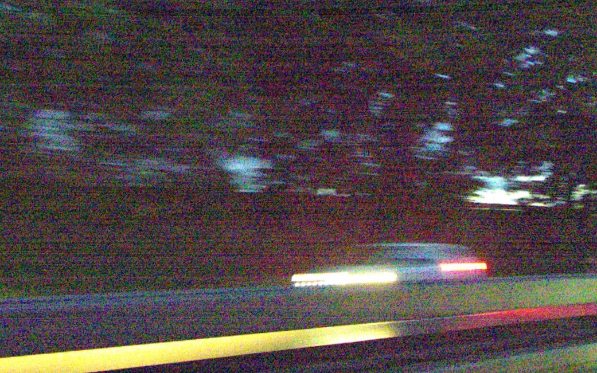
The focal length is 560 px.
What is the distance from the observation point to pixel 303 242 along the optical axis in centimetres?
2132

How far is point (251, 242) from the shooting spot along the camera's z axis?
19.3 m

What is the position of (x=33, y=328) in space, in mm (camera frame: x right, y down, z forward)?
(-4598, 2362, 9202)

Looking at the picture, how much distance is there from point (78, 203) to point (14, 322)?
6099mm

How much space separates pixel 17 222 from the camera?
47.9 feet

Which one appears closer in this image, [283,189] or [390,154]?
[283,189]

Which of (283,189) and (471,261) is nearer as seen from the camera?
(471,261)

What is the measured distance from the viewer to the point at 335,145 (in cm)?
2076

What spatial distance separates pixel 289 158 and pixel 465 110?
329 inches

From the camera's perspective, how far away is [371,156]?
931 inches

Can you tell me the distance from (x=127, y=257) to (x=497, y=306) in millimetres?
14373

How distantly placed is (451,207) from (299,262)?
28.2 ft

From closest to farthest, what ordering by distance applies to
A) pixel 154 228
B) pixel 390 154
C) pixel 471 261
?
pixel 471 261, pixel 154 228, pixel 390 154

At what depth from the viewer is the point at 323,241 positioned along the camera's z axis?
2149 centimetres

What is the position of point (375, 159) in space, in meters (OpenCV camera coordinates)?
(3.03, -1.00, 23.37)

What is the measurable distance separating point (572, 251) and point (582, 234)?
206 cm

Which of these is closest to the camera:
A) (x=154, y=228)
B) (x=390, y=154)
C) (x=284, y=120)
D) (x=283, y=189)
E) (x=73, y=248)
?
(x=73, y=248)

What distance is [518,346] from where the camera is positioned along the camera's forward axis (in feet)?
14.3

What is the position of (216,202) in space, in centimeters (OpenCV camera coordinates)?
(-293, 54, 1989)

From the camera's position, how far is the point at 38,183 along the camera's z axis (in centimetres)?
1632

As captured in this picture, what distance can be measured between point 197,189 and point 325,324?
1602 cm

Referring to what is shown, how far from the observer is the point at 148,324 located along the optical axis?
998cm
